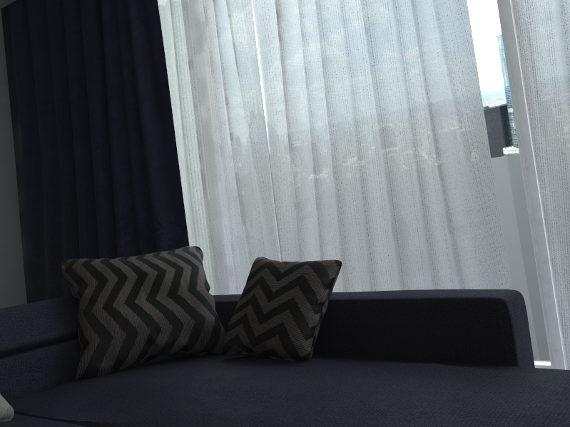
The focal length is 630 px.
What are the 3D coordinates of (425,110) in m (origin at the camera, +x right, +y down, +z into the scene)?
(0.62, -0.45, 2.76)

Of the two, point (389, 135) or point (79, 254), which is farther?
point (79, 254)

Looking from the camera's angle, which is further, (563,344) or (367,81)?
(367,81)

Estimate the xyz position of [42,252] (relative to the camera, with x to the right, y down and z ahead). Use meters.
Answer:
(-1.68, 0.27, 4.35)

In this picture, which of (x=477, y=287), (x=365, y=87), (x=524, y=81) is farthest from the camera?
(x=365, y=87)

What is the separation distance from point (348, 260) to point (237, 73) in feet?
3.76

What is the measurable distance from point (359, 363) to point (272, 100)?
1568mm

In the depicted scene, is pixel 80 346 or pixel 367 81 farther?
pixel 367 81

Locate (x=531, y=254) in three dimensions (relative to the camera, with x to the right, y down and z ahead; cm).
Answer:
(101, 17, 263)

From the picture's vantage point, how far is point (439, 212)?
2.76m

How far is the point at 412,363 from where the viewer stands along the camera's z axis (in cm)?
198

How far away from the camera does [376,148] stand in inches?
115

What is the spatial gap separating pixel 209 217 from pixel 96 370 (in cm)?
130

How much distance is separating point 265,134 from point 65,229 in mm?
1672

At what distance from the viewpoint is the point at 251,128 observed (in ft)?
10.8

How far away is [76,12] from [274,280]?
2.61 metres

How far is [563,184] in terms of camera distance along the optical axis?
2.42 m

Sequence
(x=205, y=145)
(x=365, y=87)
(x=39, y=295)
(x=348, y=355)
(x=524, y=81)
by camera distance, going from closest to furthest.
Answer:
(x=348, y=355) < (x=524, y=81) < (x=365, y=87) < (x=205, y=145) < (x=39, y=295)

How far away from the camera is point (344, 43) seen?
2942 mm

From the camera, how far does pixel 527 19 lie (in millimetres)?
2405

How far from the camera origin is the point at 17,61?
14.2 ft

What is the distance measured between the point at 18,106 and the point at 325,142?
8.07ft

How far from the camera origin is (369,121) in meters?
2.92
